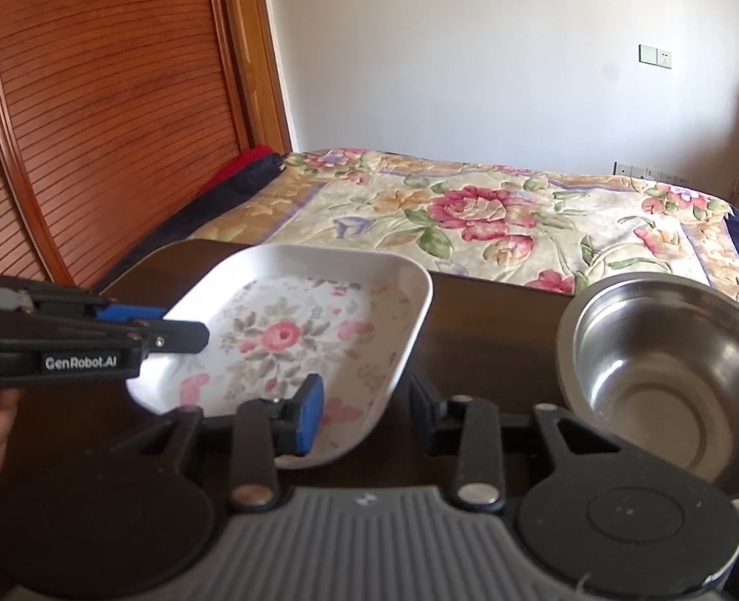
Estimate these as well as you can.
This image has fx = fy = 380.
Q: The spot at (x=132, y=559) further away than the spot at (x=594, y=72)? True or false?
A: false
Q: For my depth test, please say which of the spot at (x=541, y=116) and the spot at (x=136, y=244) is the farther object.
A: spot at (x=541, y=116)
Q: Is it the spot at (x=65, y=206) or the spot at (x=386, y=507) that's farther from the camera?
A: spot at (x=65, y=206)
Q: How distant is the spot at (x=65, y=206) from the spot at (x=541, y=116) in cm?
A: 165.8
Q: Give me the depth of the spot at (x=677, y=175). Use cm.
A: 119.5
